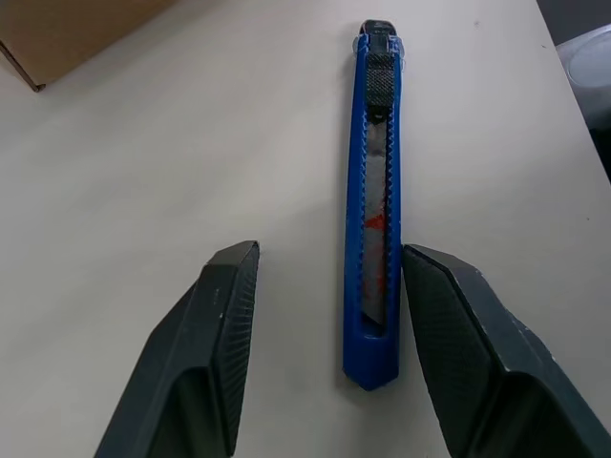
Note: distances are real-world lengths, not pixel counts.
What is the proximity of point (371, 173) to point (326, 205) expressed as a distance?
0.01m

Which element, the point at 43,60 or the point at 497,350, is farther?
the point at 43,60

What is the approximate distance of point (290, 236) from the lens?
10.4cm

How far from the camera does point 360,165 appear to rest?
0.343 feet

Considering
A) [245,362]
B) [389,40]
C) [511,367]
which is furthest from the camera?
[389,40]

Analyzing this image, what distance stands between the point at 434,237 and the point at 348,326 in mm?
34

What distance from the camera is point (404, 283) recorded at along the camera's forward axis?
0.318 ft

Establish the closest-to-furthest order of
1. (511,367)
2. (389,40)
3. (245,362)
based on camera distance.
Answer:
(511,367) < (245,362) < (389,40)

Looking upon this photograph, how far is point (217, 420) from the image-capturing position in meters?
0.07

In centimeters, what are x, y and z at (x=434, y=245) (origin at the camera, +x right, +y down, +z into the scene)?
(3.5, 0.4, 10.1)

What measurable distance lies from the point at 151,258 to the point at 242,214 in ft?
0.09

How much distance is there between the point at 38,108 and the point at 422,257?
0.425 feet

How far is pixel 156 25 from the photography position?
134 millimetres

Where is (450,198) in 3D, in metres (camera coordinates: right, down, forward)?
(0.041, -0.009, 0.106)

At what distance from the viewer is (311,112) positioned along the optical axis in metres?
0.12

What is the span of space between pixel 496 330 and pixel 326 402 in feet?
0.15

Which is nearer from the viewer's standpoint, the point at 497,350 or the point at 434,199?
the point at 497,350

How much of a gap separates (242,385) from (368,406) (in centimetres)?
3.1

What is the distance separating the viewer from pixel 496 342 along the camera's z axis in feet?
0.20

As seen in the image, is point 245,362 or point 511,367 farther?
point 245,362

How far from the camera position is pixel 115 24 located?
124mm

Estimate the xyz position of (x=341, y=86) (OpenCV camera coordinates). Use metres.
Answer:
(0.011, -0.046, 0.120)

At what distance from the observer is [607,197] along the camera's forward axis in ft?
0.35
